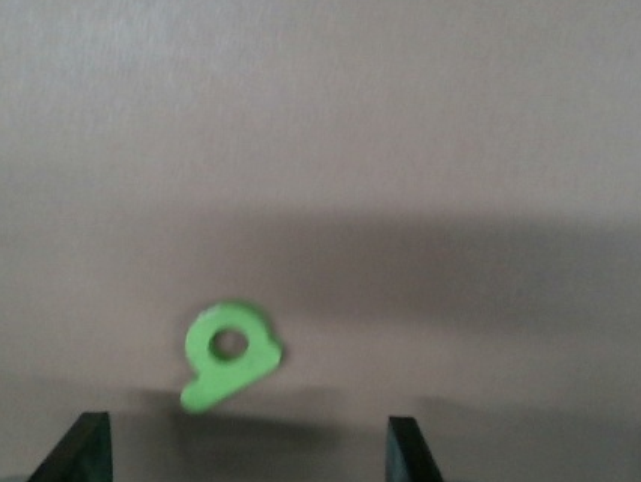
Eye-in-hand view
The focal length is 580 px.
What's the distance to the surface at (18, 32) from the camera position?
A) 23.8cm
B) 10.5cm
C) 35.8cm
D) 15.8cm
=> D
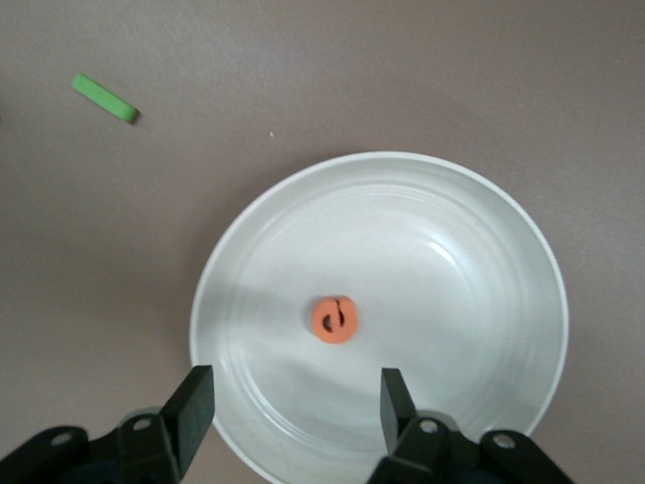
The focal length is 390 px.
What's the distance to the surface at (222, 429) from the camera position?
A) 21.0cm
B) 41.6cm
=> A
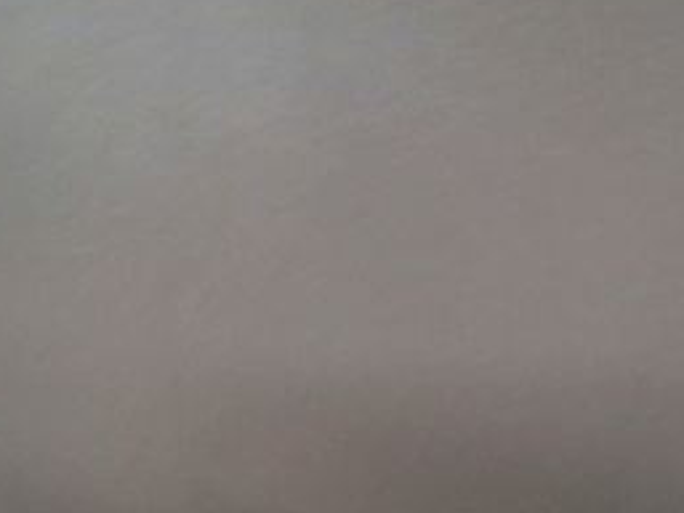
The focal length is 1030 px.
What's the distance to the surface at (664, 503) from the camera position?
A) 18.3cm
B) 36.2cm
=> A
